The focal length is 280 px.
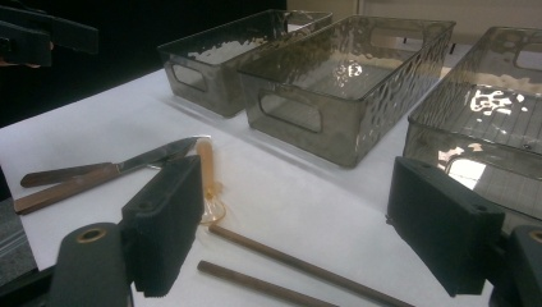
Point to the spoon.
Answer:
(209, 173)

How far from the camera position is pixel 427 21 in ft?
1.268

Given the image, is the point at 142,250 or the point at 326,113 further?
the point at 326,113

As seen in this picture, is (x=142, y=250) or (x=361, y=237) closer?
(x=142, y=250)

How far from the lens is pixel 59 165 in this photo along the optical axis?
33.7 centimetres

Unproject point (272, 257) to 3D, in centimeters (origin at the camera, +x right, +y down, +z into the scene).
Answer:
(0.2, 7.8, 20.9)

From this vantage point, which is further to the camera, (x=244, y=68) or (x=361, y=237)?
(x=244, y=68)

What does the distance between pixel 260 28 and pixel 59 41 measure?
37.1 centimetres

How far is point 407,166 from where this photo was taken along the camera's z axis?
8.7 cm

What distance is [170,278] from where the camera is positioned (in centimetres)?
7.0

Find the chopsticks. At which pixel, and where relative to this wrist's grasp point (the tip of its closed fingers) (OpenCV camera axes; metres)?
(288,262), offset (0.004, 0.074, 0.092)

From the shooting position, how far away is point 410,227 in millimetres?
85

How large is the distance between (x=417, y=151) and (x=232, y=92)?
240 mm

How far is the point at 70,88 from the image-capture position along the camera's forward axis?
83.5 centimetres

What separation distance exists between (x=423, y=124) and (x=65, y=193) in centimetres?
33.6

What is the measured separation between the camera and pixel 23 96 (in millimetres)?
901

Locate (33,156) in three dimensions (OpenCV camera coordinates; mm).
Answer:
(-308, 4, 358)

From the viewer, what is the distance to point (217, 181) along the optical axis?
0.284 m

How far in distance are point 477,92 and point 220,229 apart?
36.7 centimetres
